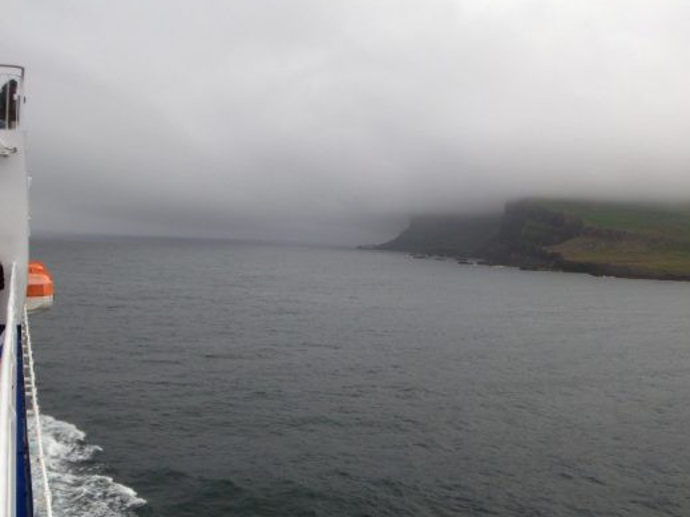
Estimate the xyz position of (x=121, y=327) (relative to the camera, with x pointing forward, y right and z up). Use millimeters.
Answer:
(48043, -17526, -5445)

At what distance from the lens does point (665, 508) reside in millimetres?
21209

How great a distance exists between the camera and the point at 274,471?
69.0ft

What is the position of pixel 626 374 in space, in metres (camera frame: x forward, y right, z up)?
(44.18, 19.49, -8.07)

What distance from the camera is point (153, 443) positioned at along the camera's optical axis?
2274 centimetres

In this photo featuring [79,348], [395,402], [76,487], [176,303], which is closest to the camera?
[76,487]

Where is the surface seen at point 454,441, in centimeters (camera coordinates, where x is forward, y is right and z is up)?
(2622, 453, -770)

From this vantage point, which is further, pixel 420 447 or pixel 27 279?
pixel 420 447

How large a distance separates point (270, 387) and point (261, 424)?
6.33 m

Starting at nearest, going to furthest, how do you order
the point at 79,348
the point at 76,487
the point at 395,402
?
the point at 76,487 < the point at 395,402 < the point at 79,348

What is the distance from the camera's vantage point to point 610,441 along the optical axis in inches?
1100

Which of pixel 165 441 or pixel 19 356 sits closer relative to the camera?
pixel 19 356

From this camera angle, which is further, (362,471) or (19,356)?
(362,471)

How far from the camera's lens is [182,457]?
2152 cm

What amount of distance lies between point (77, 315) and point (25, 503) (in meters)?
50.7

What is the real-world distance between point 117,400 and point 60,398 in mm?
2670

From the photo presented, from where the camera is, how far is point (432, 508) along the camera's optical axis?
63.9 feet

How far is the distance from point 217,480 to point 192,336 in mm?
26698

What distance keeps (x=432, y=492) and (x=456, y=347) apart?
30.6 metres

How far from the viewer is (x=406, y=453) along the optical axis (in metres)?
24.0

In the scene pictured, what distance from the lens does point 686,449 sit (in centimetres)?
2765

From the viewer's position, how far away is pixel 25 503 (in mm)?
6356

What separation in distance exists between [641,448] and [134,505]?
21.3 meters
